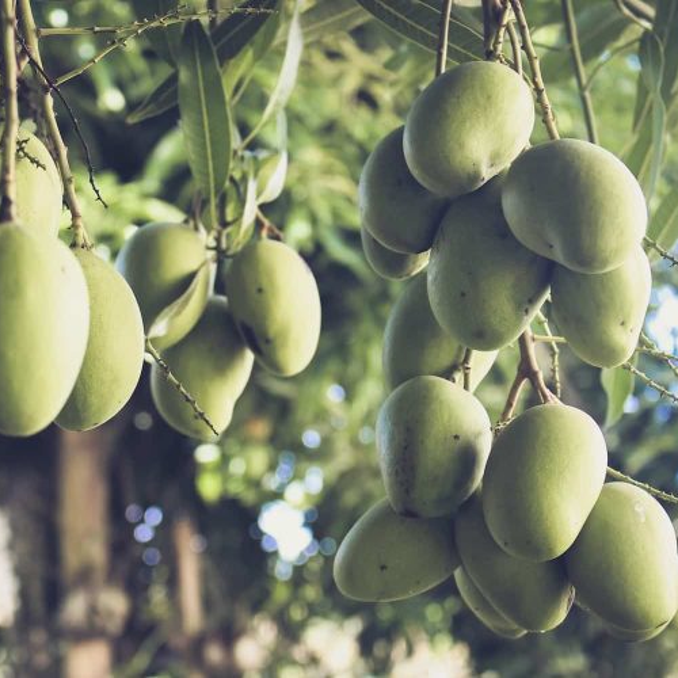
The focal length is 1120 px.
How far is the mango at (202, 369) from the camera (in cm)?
69.3
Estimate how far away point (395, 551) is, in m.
0.629
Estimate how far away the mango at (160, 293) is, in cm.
67.7
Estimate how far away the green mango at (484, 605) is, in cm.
64.3
